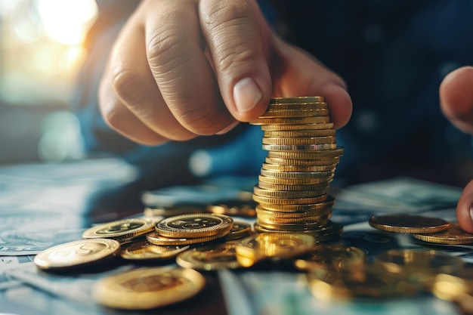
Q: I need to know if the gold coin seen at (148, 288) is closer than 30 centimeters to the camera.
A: Yes
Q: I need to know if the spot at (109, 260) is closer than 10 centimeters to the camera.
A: No
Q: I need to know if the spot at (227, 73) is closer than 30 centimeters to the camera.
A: Yes
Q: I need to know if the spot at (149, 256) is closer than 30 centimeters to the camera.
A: Yes
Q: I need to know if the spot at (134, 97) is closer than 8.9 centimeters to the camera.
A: No
